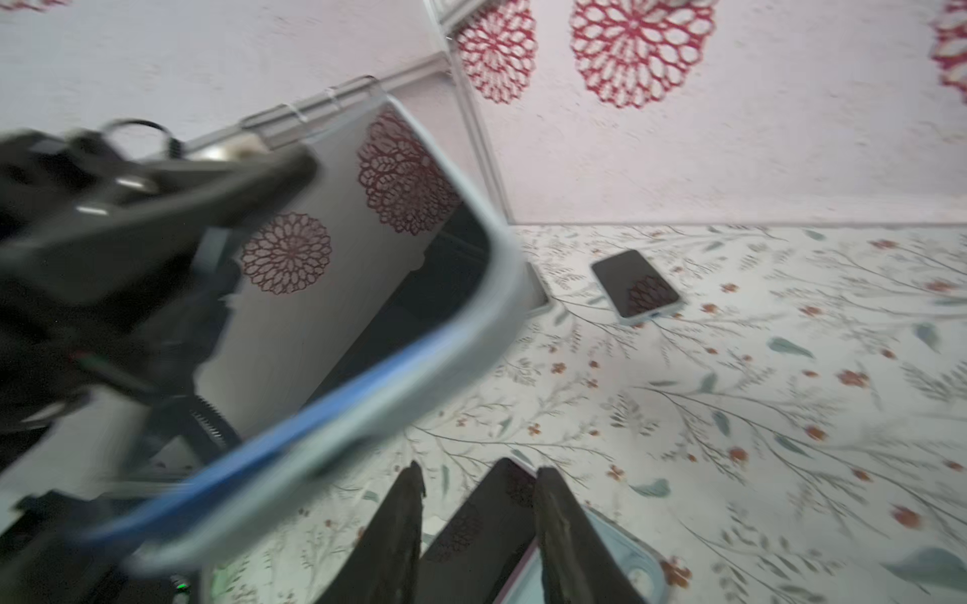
**Sideways distance, fingertips to the phone seen at [642, 296]? A rough figure will do.**
0.20 m to the right

